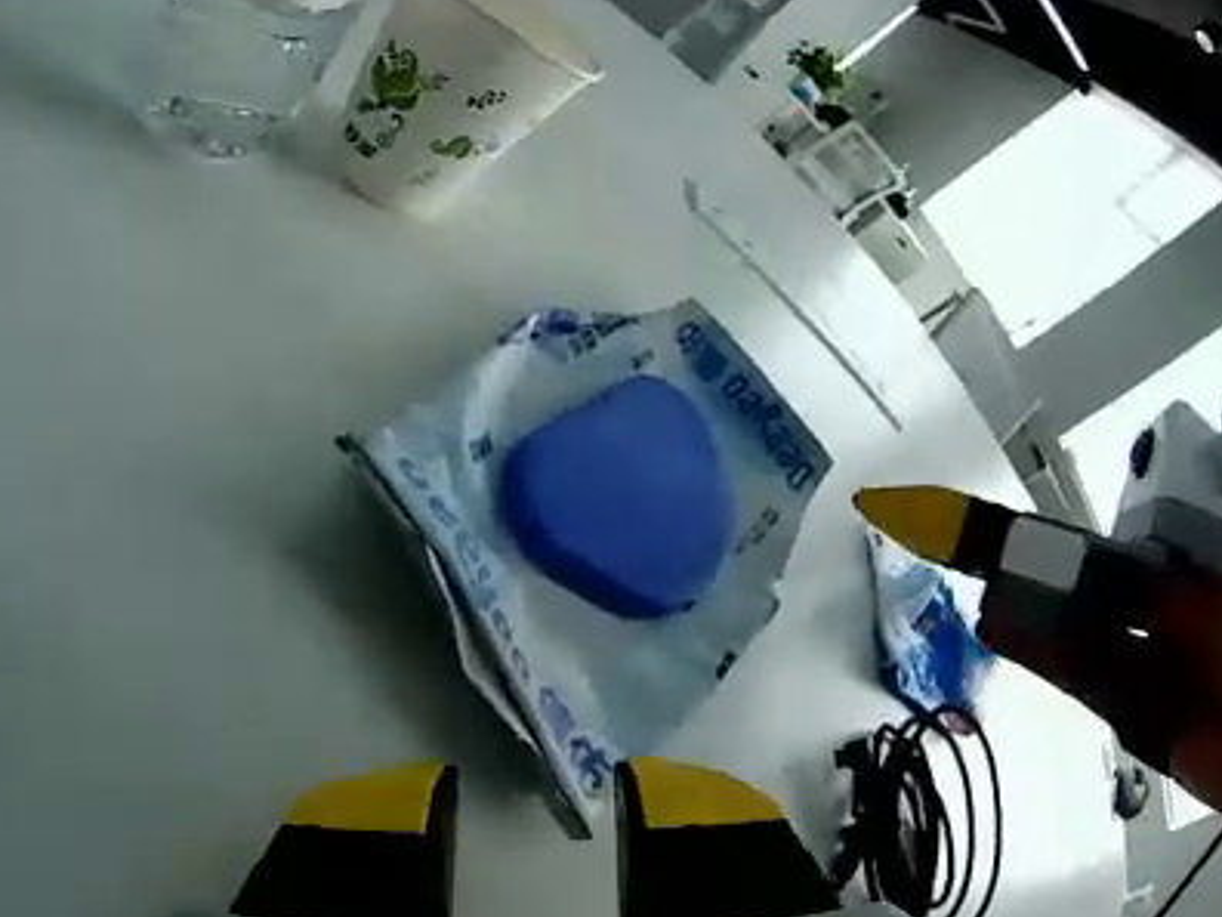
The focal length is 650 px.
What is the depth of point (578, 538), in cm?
17.7
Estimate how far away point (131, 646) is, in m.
0.104
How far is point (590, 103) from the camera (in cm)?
41.1
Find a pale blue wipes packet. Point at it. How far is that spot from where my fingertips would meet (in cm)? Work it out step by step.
Where the fingertips would meet: pixel (524, 731), depth ~ 12.4 cm
Pale blue wipes packet: pixel (612, 501), depth ~ 19.4 cm
Forward = object depth - fingertip depth = 19.4 - 12.4 = 7.0 cm
Right of the fingertips ~ 2.5 cm
Down from the fingertips ~ -4.4 cm
Distance = sqrt(forward**2 + right**2 + down**2) = sqrt(7.0**2 + 2.5**2 + (-4.4)**2) = 8.6 cm
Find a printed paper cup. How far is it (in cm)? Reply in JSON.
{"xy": [458, 78], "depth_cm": 16.6}
